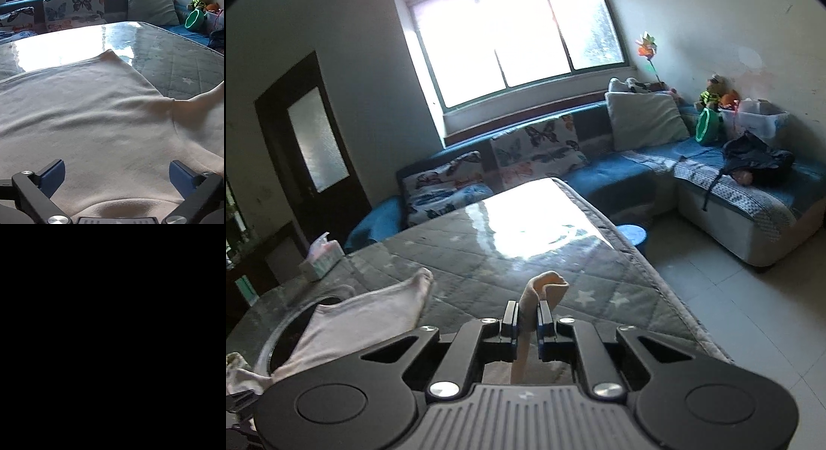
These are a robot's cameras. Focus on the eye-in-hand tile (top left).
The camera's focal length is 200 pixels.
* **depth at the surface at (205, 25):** 69 in
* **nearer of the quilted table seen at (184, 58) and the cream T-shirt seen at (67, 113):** the cream T-shirt
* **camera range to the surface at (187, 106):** 10 in
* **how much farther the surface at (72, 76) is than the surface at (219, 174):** 7 in
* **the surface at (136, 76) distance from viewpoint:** 12 in
